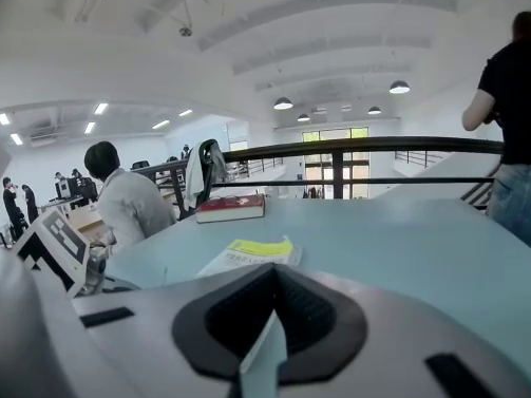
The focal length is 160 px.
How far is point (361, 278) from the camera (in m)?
0.258
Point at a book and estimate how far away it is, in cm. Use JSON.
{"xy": [249, 254], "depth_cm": 35.3}
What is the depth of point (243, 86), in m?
4.430
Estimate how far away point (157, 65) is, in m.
2.206
